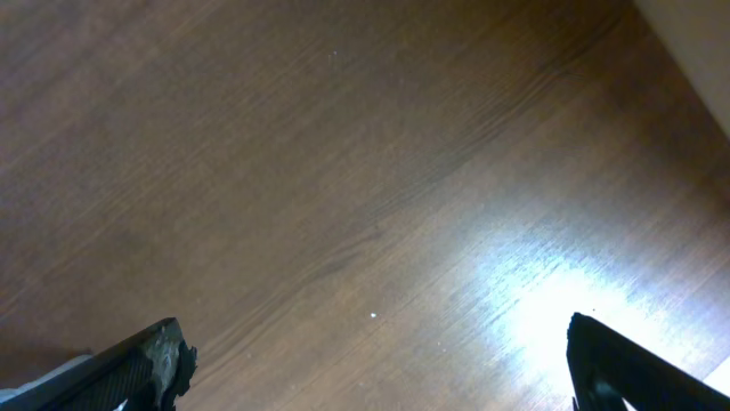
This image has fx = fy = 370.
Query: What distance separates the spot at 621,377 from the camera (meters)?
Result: 0.070 m
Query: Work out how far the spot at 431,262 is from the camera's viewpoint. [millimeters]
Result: 388 mm
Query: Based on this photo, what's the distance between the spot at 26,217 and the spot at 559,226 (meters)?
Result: 0.536 m
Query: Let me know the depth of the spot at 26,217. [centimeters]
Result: 34.7 cm
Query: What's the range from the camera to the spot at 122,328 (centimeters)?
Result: 35.8 cm
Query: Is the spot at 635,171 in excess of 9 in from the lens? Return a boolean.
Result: True
